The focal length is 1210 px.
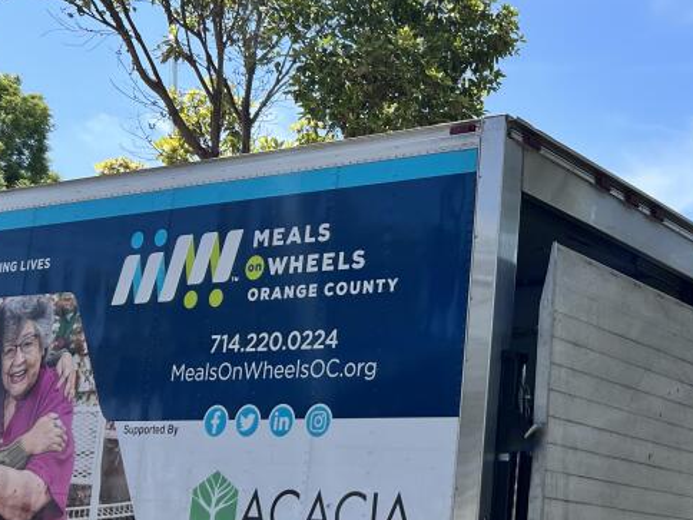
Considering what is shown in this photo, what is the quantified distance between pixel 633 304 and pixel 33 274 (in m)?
4.20

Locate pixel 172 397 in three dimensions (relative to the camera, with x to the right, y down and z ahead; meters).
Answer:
(-1.02, 0.83, 7.50)

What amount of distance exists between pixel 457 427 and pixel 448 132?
160 centimetres

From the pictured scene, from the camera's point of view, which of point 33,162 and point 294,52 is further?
point 33,162

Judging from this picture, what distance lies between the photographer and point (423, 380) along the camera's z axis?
6.27 m

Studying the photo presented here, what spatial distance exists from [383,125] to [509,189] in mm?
7661

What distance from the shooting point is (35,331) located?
8.53 metres

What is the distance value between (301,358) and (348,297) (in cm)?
47

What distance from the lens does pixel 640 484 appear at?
6681 mm

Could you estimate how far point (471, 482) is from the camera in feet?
19.5

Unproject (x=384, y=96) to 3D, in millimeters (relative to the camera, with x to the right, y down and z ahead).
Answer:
(454, -1842, 13896)

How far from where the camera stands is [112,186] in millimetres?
8363

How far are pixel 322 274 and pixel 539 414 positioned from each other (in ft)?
5.31

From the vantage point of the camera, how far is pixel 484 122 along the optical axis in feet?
20.9

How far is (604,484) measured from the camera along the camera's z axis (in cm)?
639

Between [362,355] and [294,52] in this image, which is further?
[294,52]

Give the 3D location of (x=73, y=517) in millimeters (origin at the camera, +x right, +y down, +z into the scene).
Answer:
(-1683, 1625, 7887)

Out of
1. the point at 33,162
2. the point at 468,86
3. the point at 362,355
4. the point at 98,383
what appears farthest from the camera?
the point at 33,162

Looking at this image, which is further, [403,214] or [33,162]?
[33,162]

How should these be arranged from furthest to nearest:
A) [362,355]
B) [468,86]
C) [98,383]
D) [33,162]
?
[33,162] → [468,86] → [98,383] → [362,355]

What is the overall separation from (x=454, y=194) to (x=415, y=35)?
7707 mm

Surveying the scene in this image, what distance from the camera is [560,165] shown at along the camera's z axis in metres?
6.74

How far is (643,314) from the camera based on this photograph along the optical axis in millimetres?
6837
